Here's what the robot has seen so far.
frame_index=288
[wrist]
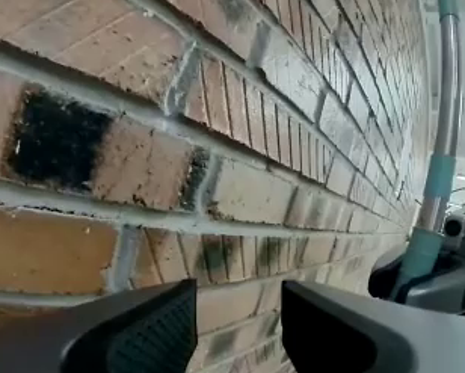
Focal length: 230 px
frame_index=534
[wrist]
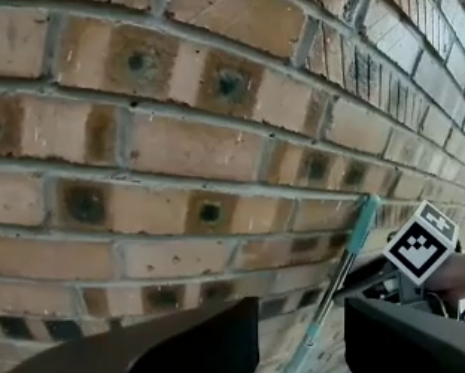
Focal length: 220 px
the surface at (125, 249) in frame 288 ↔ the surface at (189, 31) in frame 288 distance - 147 mm
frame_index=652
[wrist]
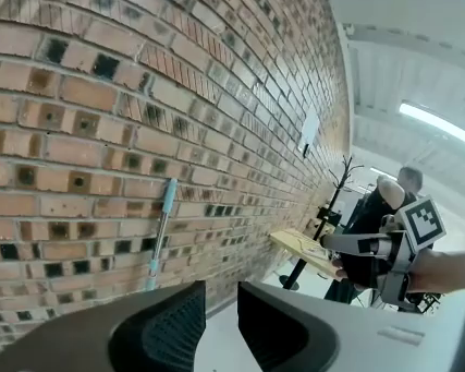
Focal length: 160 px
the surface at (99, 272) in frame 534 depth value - 221 mm
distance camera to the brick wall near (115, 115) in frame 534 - 170 mm
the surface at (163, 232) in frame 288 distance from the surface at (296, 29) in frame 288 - 224 mm
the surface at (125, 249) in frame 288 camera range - 137 mm
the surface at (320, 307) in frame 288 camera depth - 68 mm
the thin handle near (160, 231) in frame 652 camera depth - 449 mm
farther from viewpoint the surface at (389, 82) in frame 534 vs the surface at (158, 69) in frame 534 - the surface at (389, 82) in frame 534
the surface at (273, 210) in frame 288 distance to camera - 237 mm
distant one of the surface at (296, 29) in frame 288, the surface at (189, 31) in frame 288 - the surface at (296, 29) in frame 288
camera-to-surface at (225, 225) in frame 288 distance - 193 mm
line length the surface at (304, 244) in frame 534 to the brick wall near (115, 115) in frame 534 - 265 mm
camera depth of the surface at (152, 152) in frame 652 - 380 mm
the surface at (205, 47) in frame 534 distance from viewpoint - 164 mm
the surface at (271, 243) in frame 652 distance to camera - 1407 mm
